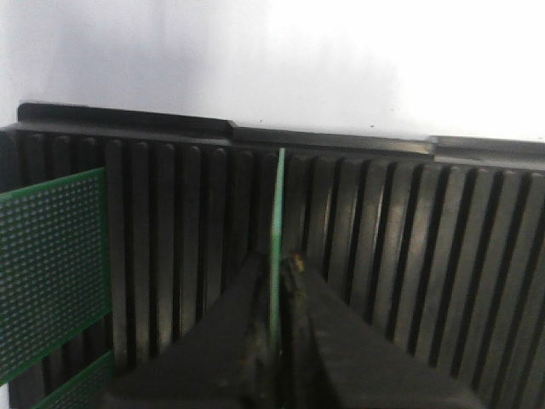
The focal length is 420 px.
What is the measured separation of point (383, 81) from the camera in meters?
0.18

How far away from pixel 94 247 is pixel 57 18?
0.10 m

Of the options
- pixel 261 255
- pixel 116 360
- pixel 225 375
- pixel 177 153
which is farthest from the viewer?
pixel 116 360

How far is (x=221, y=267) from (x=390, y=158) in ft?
0.25

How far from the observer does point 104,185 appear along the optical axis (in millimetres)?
154

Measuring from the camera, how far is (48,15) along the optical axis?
0.586ft

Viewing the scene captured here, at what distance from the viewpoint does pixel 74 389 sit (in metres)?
0.16

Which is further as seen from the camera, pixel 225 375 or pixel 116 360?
pixel 116 360

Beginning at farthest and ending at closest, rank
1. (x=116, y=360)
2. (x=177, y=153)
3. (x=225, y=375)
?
1. (x=116, y=360)
2. (x=177, y=153)
3. (x=225, y=375)

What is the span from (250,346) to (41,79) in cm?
16.4

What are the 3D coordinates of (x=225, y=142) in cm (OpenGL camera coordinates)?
(-1.8, 1.6, -15.8)

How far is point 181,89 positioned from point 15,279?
0.317ft

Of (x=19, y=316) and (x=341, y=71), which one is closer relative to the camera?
(x=19, y=316)

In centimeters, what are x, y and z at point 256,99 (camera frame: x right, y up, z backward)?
(-0.7, 3.7, -18.0)

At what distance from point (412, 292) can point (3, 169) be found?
157mm

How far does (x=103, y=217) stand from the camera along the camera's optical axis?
6.13 inches

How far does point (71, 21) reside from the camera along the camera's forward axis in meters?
0.18

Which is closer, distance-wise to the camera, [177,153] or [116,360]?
[177,153]

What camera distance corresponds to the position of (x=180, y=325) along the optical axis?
0.17m

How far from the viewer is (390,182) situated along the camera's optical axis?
0.15 meters

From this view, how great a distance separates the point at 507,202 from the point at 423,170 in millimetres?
32

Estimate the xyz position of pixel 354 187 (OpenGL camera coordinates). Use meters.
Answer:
(0.029, -0.001, -0.150)

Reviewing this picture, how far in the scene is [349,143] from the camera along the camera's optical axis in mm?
173
